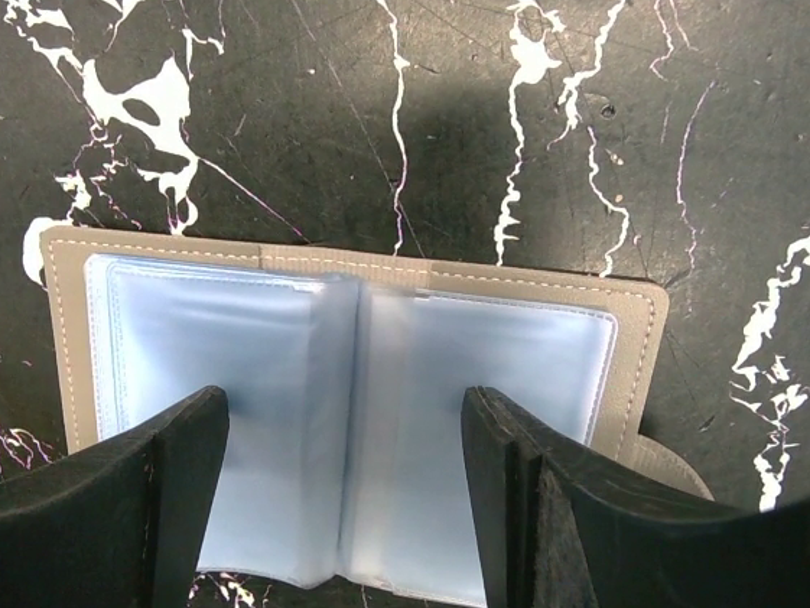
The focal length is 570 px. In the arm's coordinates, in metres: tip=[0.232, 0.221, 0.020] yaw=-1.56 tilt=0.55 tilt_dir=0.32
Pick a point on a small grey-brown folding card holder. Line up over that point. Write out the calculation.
Small grey-brown folding card holder: pixel (342, 355)
Going straight down, the gripper lands at: (346, 391)
Offset right in the image ≈ -0.001 m
Offset up in the image ≈ 0.011 m
Image right, in the arm's axes = (cos(yaw), sin(yaw)) = (cos(-1.56), sin(-1.56)) = (0.011, -1.000)
Image up, in the arm's axes = (-sin(yaw), cos(yaw)) = (1.000, 0.011)
Move = offset right * image right + offset up * image up = -0.001 * (0.011, -1.000) + 0.011 * (1.000, 0.011) = (0.011, 0.001) m
Goal = tip + move = (0.232, 0.221) + (0.011, 0.001) = (0.243, 0.222) m
Length of the move = sqrt(0.011^2 + 0.001^2) = 0.011 m
Lined up before the move (within 0.02 m)? 0.011 < 0.02, so yes
